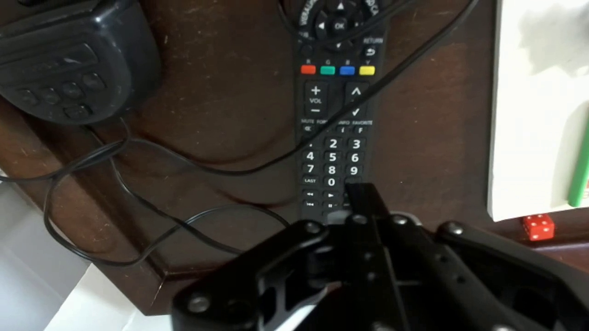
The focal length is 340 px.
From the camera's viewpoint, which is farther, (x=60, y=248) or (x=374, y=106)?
(x=60, y=248)

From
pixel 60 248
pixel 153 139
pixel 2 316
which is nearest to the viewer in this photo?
pixel 153 139

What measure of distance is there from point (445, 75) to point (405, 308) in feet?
0.545

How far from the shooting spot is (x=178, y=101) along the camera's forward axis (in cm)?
23.6

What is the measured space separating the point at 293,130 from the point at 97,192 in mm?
190

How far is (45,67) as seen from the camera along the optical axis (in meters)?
0.183

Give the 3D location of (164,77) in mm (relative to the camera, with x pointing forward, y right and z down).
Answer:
(226, -88, -60)

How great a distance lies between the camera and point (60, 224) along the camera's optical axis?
283mm

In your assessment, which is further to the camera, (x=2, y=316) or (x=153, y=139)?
(x=2, y=316)

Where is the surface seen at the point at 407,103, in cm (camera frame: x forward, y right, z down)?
(22.1, 7.2, -4.1)

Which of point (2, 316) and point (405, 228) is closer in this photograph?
point (405, 228)

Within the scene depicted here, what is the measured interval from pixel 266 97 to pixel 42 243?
1600 mm

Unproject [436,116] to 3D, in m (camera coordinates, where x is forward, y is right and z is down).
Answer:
(0.224, 0.093, -0.034)

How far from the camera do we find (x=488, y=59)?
199 mm

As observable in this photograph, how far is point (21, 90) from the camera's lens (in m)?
0.194

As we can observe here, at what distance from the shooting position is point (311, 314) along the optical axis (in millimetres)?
85

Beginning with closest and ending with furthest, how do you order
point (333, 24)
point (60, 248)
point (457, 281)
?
point (457, 281)
point (333, 24)
point (60, 248)

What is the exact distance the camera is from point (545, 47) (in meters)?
0.189

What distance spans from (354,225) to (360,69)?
96 millimetres

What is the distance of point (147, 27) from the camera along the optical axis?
0.198 m

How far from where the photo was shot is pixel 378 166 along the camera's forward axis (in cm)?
25.3

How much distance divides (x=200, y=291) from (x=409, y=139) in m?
0.188

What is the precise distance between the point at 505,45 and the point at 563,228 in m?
0.170
